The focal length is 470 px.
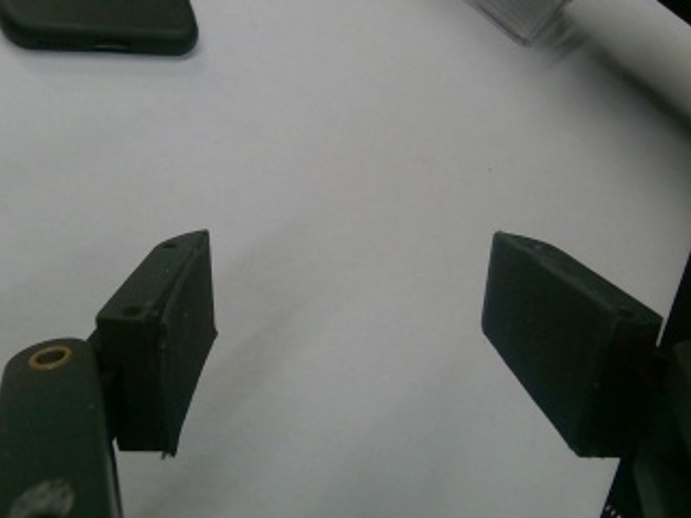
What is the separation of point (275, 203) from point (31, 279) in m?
0.09

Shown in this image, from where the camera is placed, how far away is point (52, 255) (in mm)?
141

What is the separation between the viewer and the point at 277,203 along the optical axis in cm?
18.6

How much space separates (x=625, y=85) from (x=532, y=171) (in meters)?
0.16

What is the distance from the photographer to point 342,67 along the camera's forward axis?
24.2 cm

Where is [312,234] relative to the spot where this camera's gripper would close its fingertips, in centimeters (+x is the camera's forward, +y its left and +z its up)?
(7.4, 1.3, 1.2)

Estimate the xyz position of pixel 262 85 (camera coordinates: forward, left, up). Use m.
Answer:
(0.214, 0.039, 0.080)

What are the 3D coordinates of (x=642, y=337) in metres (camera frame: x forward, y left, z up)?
(0.075, -0.045, -0.012)

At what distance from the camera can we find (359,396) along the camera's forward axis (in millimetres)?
162

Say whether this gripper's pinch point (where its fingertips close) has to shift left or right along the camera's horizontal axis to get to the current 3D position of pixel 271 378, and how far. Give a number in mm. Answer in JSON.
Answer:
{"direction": "left", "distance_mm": 24}

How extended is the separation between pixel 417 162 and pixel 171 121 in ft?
0.38

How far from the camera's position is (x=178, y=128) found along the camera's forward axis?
184 millimetres

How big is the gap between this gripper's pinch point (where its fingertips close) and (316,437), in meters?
0.07

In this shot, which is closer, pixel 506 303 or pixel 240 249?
pixel 506 303

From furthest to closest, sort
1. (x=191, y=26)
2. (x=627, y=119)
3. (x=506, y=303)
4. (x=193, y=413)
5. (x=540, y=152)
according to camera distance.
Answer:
(x=627, y=119)
(x=540, y=152)
(x=191, y=26)
(x=193, y=413)
(x=506, y=303)

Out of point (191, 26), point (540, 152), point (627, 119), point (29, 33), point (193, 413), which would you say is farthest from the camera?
point (627, 119)

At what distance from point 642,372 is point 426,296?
4.68 inches

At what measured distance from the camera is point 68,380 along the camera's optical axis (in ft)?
0.20

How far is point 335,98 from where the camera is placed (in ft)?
0.75

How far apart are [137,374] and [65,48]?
0.17 meters

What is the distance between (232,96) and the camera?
203 millimetres

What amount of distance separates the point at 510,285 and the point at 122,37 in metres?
0.18

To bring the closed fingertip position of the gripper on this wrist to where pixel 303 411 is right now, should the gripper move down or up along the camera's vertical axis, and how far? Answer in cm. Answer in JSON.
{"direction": "down", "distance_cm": 4.8}

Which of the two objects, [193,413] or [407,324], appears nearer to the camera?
[193,413]

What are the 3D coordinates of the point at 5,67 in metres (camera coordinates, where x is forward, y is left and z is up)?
(0.165, 0.128, 0.072)

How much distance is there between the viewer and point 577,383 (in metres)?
0.08

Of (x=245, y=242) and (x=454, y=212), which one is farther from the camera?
(x=454, y=212)
